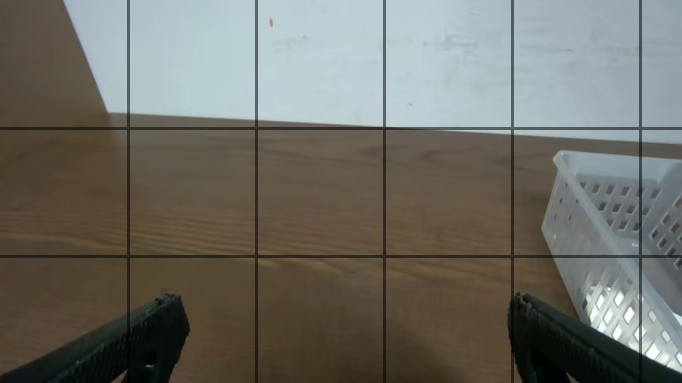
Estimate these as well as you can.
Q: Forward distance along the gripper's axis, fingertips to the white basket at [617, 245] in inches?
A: That'd be 5.0 in.
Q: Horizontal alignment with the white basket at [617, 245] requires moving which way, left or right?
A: Confirmed: right.
